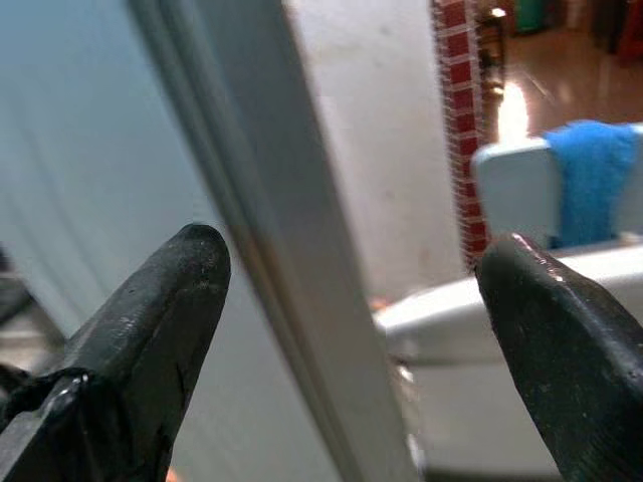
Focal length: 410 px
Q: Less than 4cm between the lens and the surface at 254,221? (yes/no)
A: no
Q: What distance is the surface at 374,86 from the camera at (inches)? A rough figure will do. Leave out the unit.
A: 32
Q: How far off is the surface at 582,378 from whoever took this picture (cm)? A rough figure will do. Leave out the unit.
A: 6
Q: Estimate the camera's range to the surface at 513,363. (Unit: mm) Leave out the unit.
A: 84
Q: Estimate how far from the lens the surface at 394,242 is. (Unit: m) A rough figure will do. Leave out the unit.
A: 0.98
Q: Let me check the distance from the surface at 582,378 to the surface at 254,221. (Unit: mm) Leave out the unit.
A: 78
